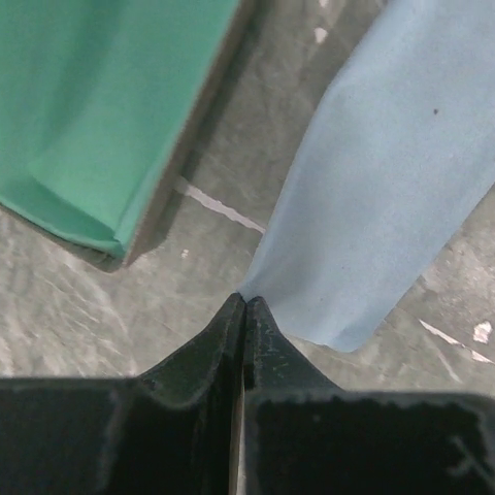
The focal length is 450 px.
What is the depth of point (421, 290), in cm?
16.7
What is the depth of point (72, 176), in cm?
17.5
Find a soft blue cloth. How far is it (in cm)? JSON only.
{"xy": [454, 79], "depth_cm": 13.8}
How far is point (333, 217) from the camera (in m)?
0.153
